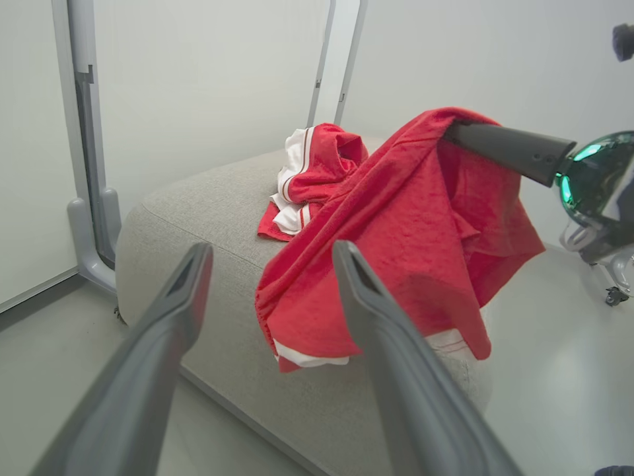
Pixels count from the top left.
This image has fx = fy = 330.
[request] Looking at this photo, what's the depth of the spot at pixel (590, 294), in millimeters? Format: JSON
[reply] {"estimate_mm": 1195}
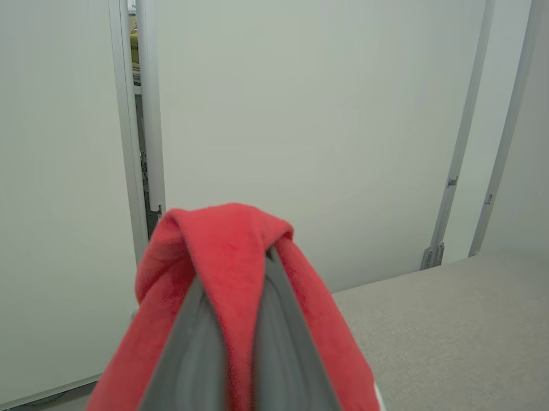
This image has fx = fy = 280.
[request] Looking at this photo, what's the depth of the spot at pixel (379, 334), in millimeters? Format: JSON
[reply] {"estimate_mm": 484}
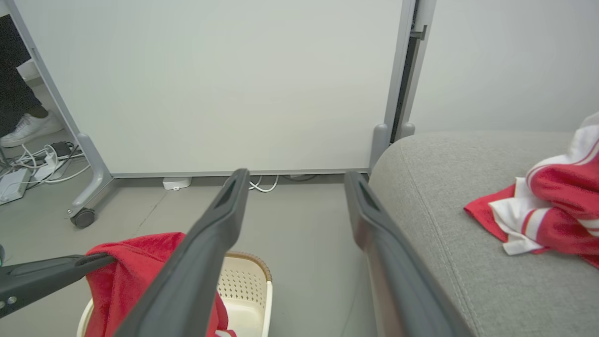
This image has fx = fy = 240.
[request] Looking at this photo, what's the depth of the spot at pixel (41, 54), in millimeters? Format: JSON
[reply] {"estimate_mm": 616}
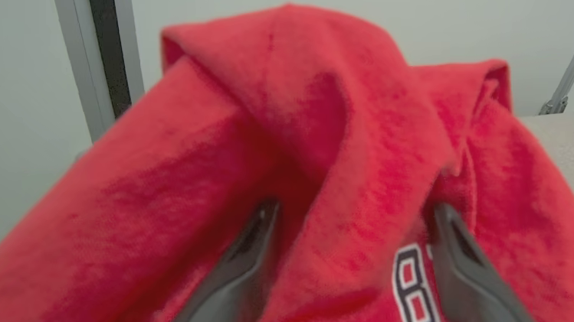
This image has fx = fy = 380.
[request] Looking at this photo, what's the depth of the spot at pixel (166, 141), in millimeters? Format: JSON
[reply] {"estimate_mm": 86}
